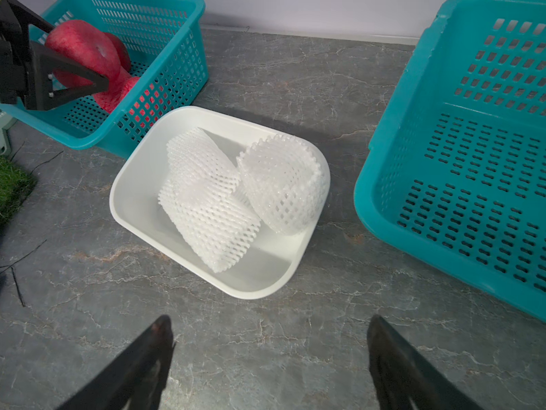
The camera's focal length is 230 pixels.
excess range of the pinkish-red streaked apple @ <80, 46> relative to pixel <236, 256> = 5.1 centimeters.
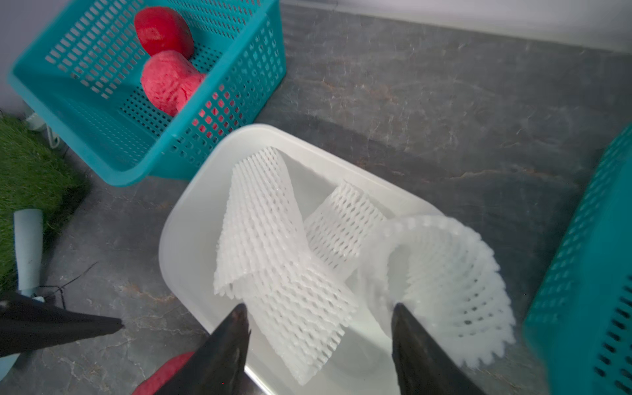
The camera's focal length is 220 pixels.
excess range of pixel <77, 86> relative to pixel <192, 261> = 13.0 centimeters.
